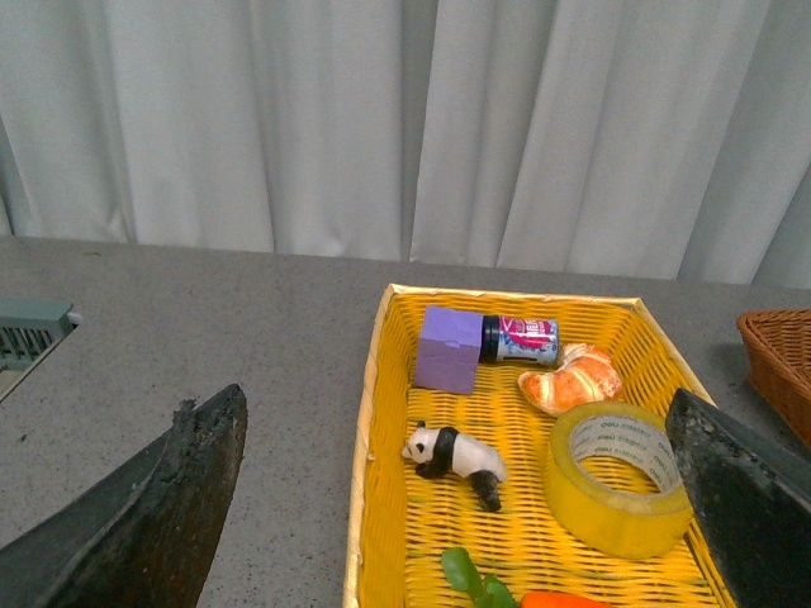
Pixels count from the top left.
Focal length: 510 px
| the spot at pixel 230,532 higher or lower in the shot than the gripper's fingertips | lower |
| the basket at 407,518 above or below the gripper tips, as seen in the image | below |
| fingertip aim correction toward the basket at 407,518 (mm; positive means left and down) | +8, +257 |
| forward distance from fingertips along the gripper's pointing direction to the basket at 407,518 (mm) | 172 |
